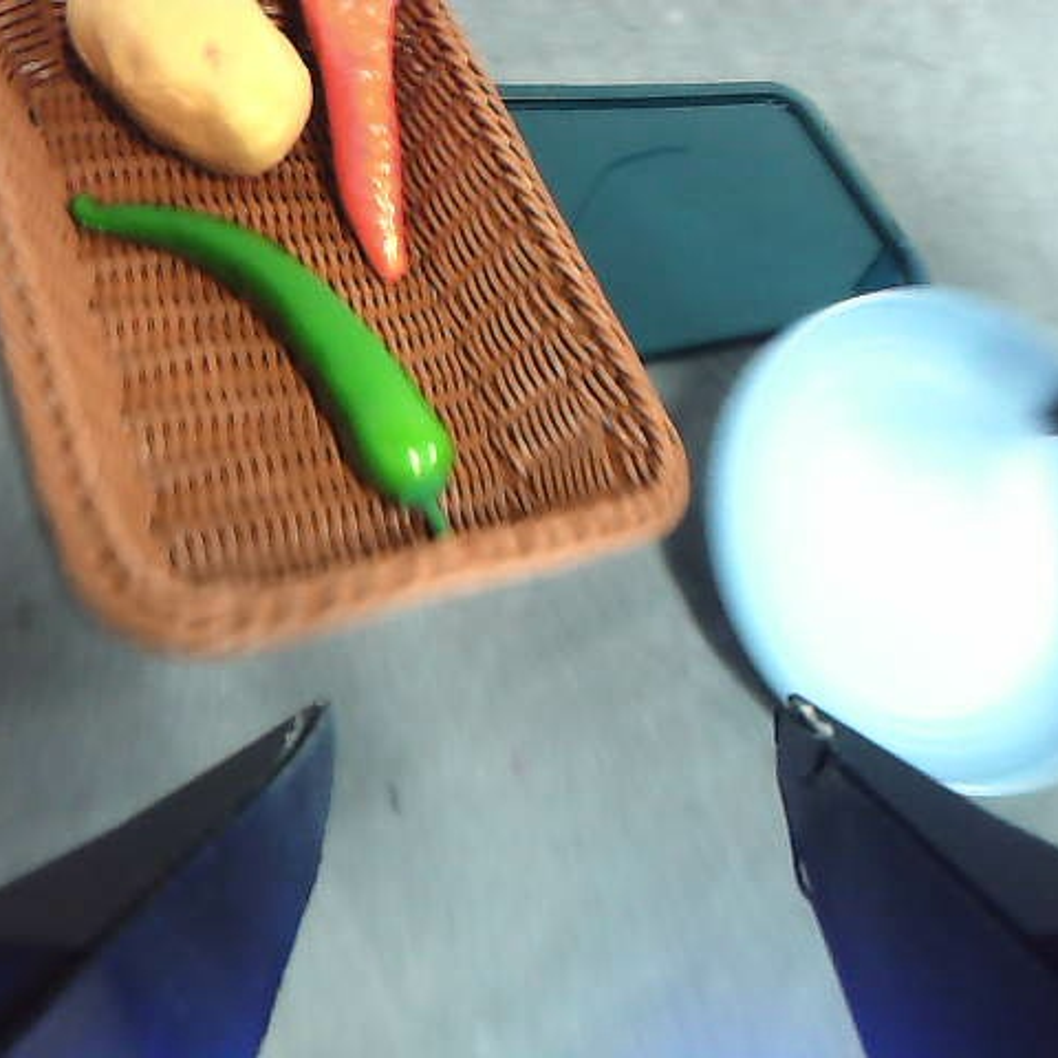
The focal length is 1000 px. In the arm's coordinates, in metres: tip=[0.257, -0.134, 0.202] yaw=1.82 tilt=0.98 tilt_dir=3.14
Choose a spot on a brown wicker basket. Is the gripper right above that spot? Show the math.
Brown wicker basket: pixel (58, 472)
Going straight down, the gripper lands at: (331, 973)
Gap right in the picture ~ -0.091 m
Gap up in the picture ~ 0.104 m
Picture right, in the arm's axes = (cos(yaw), sin(yaw)) = (cos(1.82), sin(1.82)) = (-0.247, 0.969)
Picture up, in the arm's axes = (-sin(yaw), cos(yaw)) = (-0.969, -0.247)
Move = gap right * picture right + gap up * picture up = -0.091 * (-0.247, 0.969) + 0.104 * (-0.969, -0.247) = (-0.078, -0.114) m
Goal = tip + move = (0.257, -0.134) + (-0.078, -0.114) = (0.179, -0.248) m
Length of the move = sqrt((-0.078)**2 + (-0.114)**2) = 0.138 m
Lined up (within 0.02 m)? 0.138 >= 0.02, so no
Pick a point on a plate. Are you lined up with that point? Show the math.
Plate: pixel (940, 541)
Going straight down, the gripper lands at: (331, 973)
Gap right in the picture ~ 0.246 m
Gap up in the picture ~ 0.189 m
Picture right, in the arm's axes = (cos(yaw), sin(yaw)) = (cos(1.82), sin(1.82)) = (-0.247, 0.969)
Picture up, in the arm's axes = (-sin(yaw), cos(yaw)) = (-0.969, -0.247)
Move = gap right * picture right + gap up * picture up = 0.246 * (-0.247, 0.969) + 0.189 * (-0.969, -0.247) = (-0.244, 0.192) m
Goal = tip + move = (0.257, -0.134) + (-0.244, 0.192) = (0.013, 0.058) m
Length of the move = sqrt((-0.244)**2 + 0.192**2) = 0.310 m
Lined up (within 0.02 m)? 0.310 >= 0.02, so no
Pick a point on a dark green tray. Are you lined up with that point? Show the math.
Dark green tray: pixel (721, 208)
Going straight down, the gripper lands at: (331, 973)
Gap right in the picture ~ 0.151 m
Gap up in the picture ~ 0.362 m
Picture right, in the arm's axes = (cos(yaw), sin(yaw)) = (cos(1.82), sin(1.82)) = (-0.247, 0.969)
Picture up, in the arm's axes = (-sin(yaw), cos(yaw)) = (-0.969, -0.247)
Move = gap right * picture right + gap up * picture up = 0.151 * (-0.247, 0.969) + 0.362 * (-0.969, -0.247) = (-0.388, 0.057) m
Goal = tip + move = (0.257, -0.134) + (-0.388, 0.057) = (-0.131, -0.077) m
Length of the move = sqrt((-0.388)**2 + 0.057**2) = 0.392 m
Lined up (within 0.02 m)? 0.392 >= 0.02, so no
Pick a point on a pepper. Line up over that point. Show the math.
Pepper: pixel (305, 329)
Going straight down, the gripper lands at: (331, 973)
Gap right in the picture ~ -0.038 m
Gap up in the picture ~ 0.190 m
Picture right, in the arm's axes = (cos(yaw), sin(yaw)) = (cos(1.82), sin(1.82)) = (-0.247, 0.969)
Picture up, in the arm's axes = (-sin(yaw), cos(yaw)) = (-0.969, -0.247)
Move = gap right * picture right + gap up * picture up = -0.038 * (-0.247, 0.969) + 0.190 * (-0.969, -0.247) = (-0.175, -0.084) m
Goal = tip + move = (0.257, -0.134) + (-0.175, -0.084) = (0.082, -0.218) m
Length of the move = sqrt((-0.175)**2 + (-0.084)**2) = 0.194 m
Already lined up (within 0.02 m)? 0.194 >= 0.02, so no
